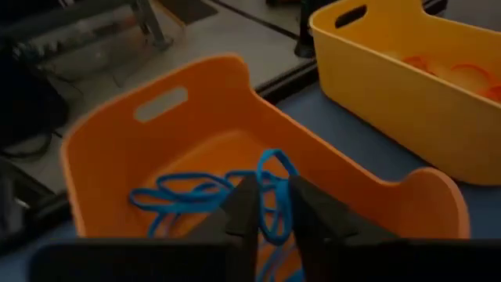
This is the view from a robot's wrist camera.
Prompt: Would the test x > width / 2 evaluate to true for the yellow basket @ x=430, y=113? Format: JSON
Response: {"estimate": "yes"}

Prompt: For someone standing in front of the camera and facing it, is the yellow basket @ x=430, y=113 to their left or right? Format: JSON
Response: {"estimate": "left"}

